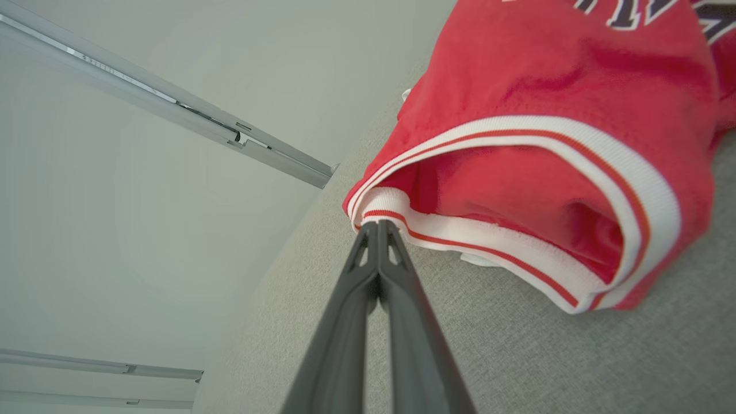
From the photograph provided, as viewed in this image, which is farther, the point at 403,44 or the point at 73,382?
the point at 73,382

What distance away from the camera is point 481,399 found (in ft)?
0.53

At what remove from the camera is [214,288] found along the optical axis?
0.92 metres

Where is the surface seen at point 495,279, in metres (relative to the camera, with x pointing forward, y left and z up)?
(0.181, -0.083, -0.048)

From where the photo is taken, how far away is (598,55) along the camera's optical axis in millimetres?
117

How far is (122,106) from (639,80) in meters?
0.79

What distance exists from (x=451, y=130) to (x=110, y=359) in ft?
4.63

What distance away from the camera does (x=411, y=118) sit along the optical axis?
0.17m

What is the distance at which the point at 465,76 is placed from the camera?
15.1 centimetres

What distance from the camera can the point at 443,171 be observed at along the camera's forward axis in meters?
0.16

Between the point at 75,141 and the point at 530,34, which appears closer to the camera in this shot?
the point at 530,34

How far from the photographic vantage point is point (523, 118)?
0.394 ft

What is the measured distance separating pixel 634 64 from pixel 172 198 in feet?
2.81

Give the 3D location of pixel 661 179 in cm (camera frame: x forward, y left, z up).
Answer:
(9.3, -10.1, 0.9)

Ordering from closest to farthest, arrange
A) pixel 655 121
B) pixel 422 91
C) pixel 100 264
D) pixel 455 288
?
1. pixel 655 121
2. pixel 422 91
3. pixel 455 288
4. pixel 100 264

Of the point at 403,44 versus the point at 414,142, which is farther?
the point at 403,44

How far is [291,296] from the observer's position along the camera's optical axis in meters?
0.38

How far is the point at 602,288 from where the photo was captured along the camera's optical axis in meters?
0.12

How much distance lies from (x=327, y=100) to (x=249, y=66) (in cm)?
18.1

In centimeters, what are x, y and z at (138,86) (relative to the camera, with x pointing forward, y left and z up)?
(55.2, 45.2, 23.6)

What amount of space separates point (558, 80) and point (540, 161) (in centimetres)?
4.1

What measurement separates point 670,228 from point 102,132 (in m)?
0.85

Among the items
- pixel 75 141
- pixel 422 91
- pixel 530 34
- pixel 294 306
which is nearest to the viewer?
pixel 530 34
